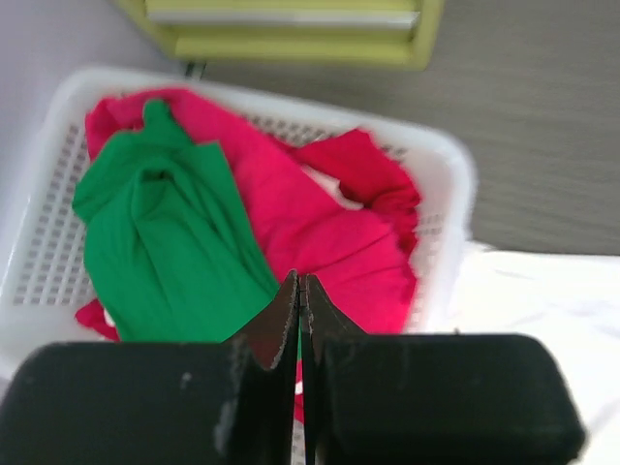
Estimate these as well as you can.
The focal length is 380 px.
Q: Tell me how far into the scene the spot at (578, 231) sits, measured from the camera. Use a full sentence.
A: From the viewpoint of this photo, the spot at (578, 231) is 33.3cm away.
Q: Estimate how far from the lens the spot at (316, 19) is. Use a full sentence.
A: Looking through the camera, the spot at (316, 19) is about 30.9cm away.
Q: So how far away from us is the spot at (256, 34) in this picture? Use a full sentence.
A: In camera coordinates, the spot at (256, 34) has a depth of 35.7cm.
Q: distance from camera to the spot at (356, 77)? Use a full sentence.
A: The spot at (356, 77) sits 38.4cm from the camera.
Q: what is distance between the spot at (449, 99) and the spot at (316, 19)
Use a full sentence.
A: distance from the spot at (449, 99) to the spot at (316, 19) is roughly 14.8cm
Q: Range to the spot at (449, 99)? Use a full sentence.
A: The spot at (449, 99) sits 36.6cm from the camera.
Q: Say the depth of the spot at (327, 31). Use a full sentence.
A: From the lens, the spot at (327, 31) is about 33.1cm away.
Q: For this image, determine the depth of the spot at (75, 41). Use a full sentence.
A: The camera is separated from the spot at (75, 41) by 32.9cm.
